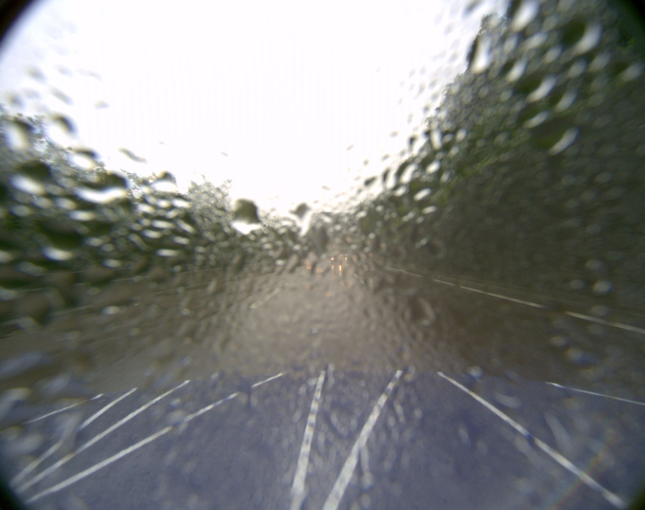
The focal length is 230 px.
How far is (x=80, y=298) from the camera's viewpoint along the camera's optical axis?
23.9ft

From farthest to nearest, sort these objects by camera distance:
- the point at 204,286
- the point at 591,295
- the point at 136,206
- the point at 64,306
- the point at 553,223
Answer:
the point at 136,206 → the point at 204,286 → the point at 553,223 → the point at 64,306 → the point at 591,295

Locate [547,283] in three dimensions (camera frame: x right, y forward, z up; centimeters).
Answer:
(742, 753, -84)

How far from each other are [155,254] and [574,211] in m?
24.5

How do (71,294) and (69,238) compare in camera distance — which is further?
(69,238)

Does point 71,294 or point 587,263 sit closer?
point 587,263

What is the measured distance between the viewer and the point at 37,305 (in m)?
6.28

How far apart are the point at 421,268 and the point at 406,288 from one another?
9.13 meters

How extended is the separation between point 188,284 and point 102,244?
835 centimetres

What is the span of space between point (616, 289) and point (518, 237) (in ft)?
12.9

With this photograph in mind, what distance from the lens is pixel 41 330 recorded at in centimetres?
579

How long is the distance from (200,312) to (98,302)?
4.01 metres

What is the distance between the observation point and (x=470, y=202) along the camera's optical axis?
1341 cm

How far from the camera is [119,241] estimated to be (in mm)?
16861

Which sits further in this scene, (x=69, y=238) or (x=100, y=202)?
(x=100, y=202)

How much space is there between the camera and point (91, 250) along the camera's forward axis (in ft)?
46.8

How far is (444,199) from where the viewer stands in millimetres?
19406

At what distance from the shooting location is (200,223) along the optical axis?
18496 millimetres

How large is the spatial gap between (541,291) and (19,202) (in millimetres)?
25952

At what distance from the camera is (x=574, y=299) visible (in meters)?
6.56

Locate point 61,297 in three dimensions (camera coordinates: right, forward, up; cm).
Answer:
(-789, 682, -122)

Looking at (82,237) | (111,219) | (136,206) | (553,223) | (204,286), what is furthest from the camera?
(136,206)

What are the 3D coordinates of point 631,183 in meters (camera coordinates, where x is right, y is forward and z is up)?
(8.09, 5.94, 1.94)
